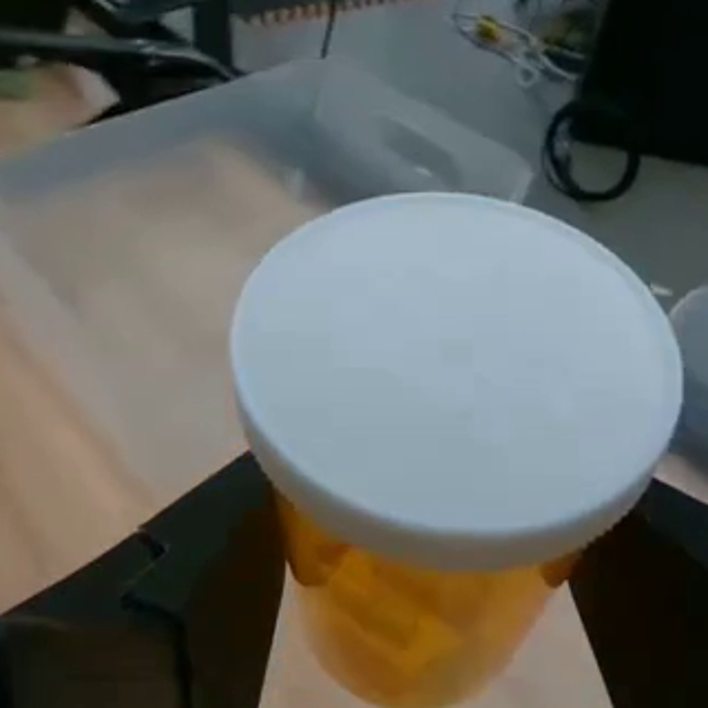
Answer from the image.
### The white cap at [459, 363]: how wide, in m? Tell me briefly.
The white cap at [459, 363] measures 0.043 m across.

